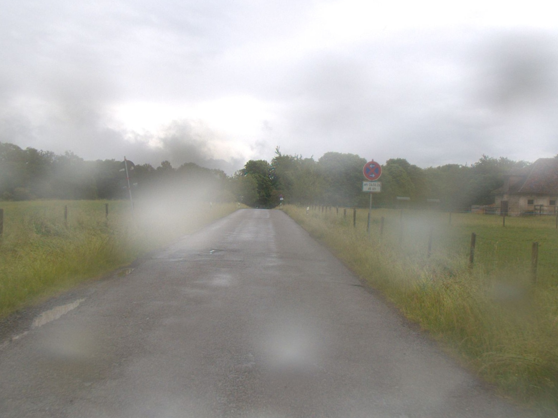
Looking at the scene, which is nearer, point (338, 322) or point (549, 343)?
point (549, 343)

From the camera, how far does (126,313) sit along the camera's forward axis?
8.22 metres

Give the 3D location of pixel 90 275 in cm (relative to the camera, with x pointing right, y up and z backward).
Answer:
(-359, -120, -1160)

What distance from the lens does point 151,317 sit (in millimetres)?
7928

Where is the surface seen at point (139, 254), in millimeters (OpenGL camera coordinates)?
(-3614, -1144, -15844)

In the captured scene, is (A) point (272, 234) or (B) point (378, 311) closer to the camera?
(B) point (378, 311)

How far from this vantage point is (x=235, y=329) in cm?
726

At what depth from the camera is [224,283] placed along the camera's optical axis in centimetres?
1114

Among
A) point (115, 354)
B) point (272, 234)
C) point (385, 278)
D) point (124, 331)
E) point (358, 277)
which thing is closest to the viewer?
point (115, 354)

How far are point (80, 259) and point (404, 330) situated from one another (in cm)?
706

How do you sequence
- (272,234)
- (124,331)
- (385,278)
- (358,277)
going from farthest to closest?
1. (272,234)
2. (358,277)
3. (385,278)
4. (124,331)

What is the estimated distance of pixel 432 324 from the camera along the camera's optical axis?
816 centimetres

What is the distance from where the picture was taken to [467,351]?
21.8ft

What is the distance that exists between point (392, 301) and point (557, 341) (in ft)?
18.9

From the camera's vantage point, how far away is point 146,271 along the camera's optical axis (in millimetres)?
12762

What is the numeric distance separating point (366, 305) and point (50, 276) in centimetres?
517

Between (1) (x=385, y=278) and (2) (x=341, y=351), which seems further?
(1) (x=385, y=278)

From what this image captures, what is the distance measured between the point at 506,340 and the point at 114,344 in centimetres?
396

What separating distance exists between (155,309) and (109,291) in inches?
80.5

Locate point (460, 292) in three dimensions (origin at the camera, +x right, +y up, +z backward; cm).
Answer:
(224, -99, -749)

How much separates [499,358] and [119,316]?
4.94m

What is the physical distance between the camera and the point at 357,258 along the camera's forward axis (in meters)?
15.9

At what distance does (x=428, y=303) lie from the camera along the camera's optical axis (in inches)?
364
